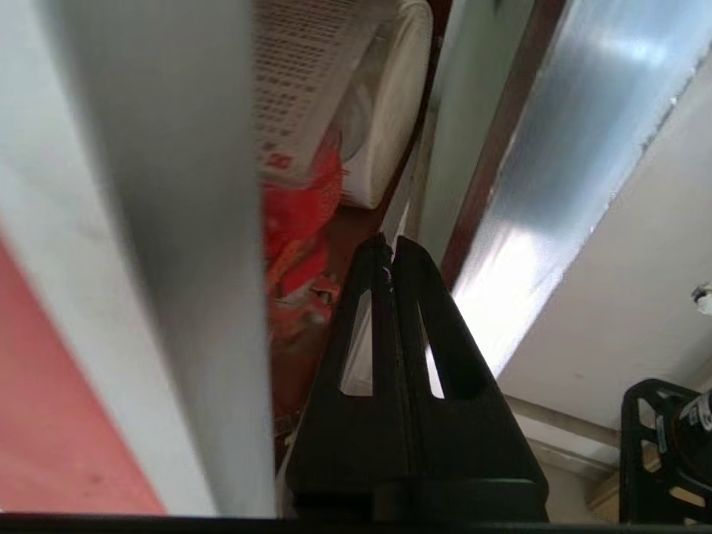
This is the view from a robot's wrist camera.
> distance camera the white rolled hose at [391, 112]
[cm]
55.9 cm
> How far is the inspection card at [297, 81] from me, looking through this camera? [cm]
27.8 cm
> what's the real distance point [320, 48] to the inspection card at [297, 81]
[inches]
1.7 in
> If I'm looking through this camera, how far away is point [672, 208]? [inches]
31.4 in
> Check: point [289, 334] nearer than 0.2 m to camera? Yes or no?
no
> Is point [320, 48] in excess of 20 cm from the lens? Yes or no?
yes
